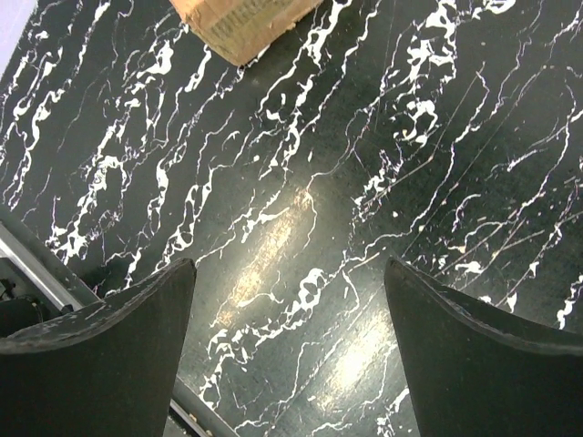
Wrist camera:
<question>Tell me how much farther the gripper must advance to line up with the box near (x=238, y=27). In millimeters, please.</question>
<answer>~274 mm</answer>
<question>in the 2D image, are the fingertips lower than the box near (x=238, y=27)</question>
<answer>Yes</answer>
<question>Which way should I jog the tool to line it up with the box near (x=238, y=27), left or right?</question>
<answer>Left</answer>
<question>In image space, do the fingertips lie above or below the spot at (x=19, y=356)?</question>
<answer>Above</answer>
